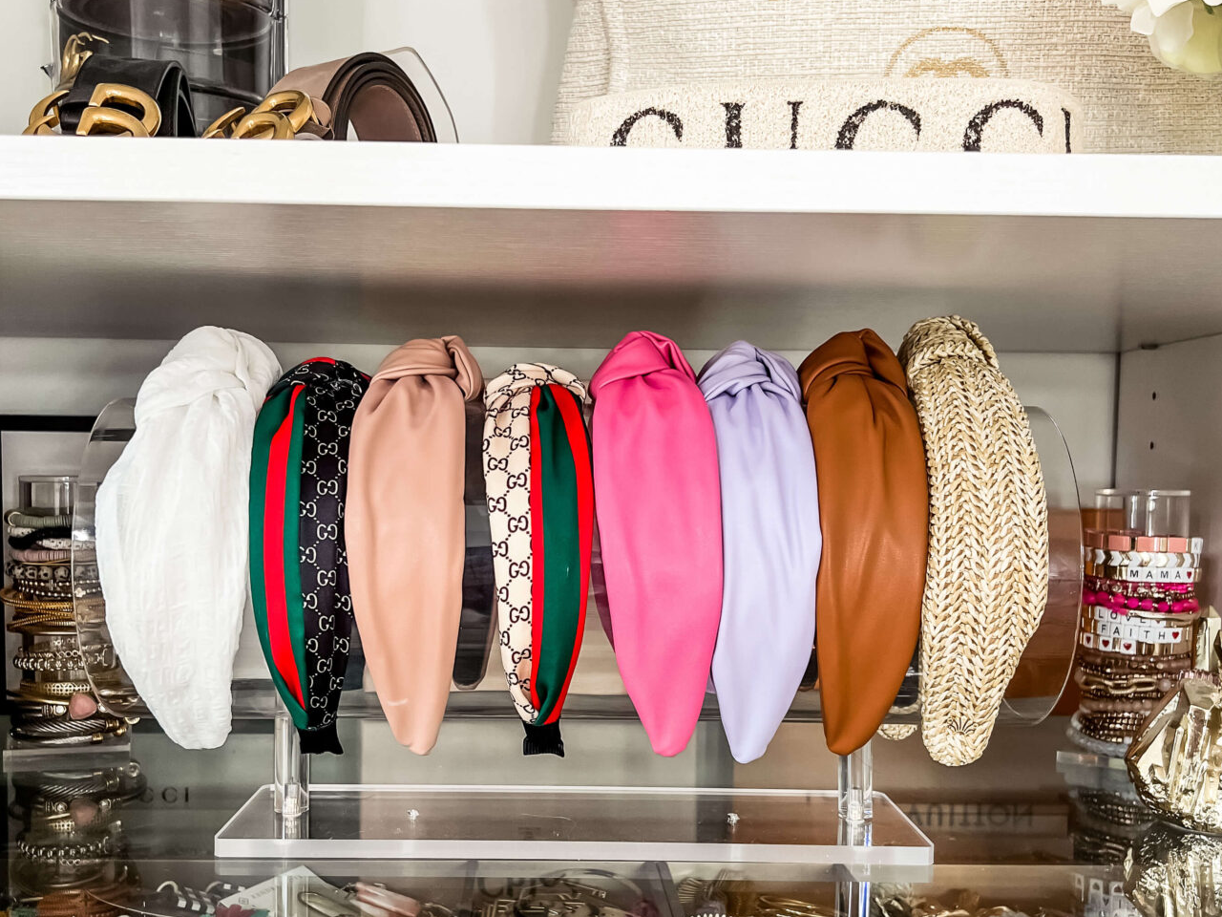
### What's your best estimate of how long the brown leather knotted headband located at <866, 530> is? No need to be exact.
15 cm

### From the camera, how far is the brown leather knotted headband located at <866, 530>? No need to be exact.
55 cm

